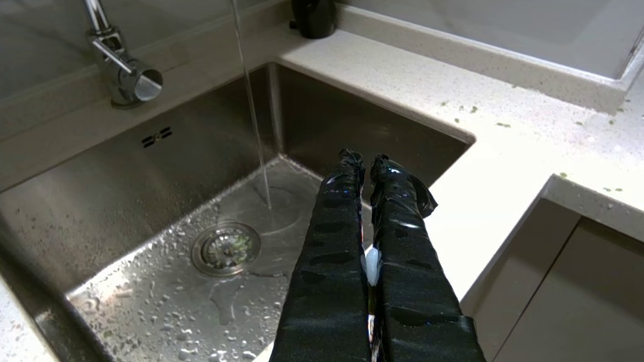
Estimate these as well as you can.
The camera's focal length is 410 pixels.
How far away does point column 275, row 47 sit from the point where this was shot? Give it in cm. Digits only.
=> 77.3
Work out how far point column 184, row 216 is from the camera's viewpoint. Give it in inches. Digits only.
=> 28.6
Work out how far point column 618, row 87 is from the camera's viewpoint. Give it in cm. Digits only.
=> 55.5
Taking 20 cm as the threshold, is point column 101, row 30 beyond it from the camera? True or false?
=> true
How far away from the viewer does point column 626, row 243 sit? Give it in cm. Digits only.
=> 47.5
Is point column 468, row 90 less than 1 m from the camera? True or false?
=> true
